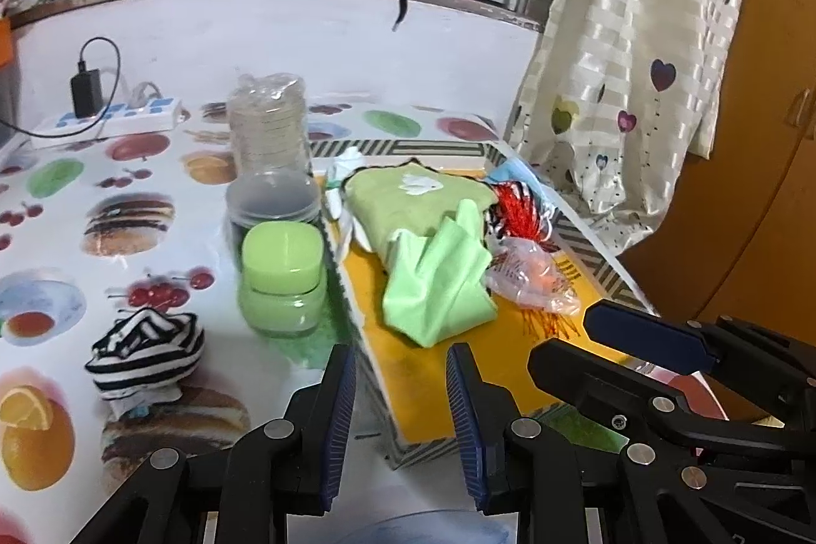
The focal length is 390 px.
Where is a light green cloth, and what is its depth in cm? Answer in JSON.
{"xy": [435, 297], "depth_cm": 24.3}
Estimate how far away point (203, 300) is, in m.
0.246
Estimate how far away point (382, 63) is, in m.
0.610
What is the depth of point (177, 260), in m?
0.268
